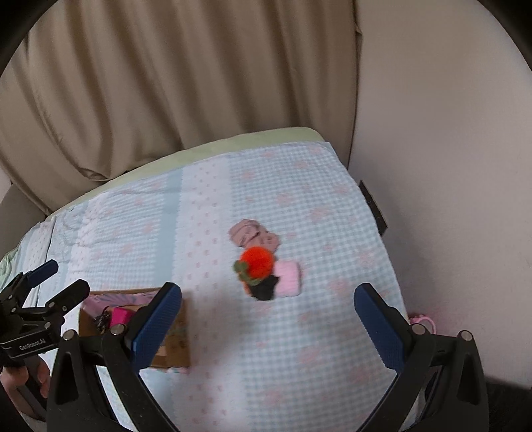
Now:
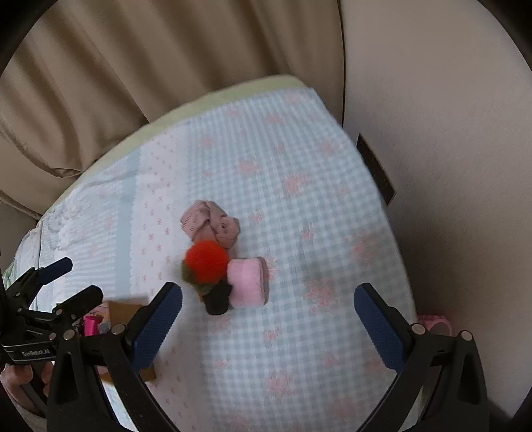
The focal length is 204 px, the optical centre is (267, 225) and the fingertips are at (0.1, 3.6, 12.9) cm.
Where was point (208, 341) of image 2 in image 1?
[251, 324]
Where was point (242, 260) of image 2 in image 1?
[284, 262]
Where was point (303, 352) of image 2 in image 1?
[328, 329]
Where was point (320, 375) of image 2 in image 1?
[341, 347]
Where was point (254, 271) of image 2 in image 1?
[292, 270]
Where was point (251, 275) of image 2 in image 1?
[291, 273]
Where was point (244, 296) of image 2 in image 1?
[287, 286]
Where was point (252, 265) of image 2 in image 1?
[291, 266]
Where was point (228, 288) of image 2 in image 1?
[274, 280]
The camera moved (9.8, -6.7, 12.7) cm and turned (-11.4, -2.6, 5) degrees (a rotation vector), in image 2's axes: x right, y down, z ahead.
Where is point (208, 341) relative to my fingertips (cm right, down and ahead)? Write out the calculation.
Same point in image 1: (251, 324)
Lens distortion: too large to triangulate
Depth by eye ≈ 29.5 cm
Right of the camera ≈ -10.1 cm
Down from the camera ≈ 19.6 cm
From the fingertips = (right, down, depth) - fingertips = (-10.1, 19.6, 29.5) - (0.1, 3.6, 12.9) = (-10.2, 16.0, 16.6) cm
Between the fingers? no
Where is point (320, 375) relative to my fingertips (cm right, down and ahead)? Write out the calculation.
Same point in image 1: (341, 347)
Lens distortion: too large to triangulate
Depth by eye ≈ 23.3 cm
Right of the camera ≈ 7.7 cm
Down from the camera ≈ 22.1 cm
From the fingertips = (right, down, depth) - fingertips = (7.7, 22.1, 23.3) - (0.1, 3.6, 12.9) = (7.6, 18.5, 10.4) cm
Between the fingers? no
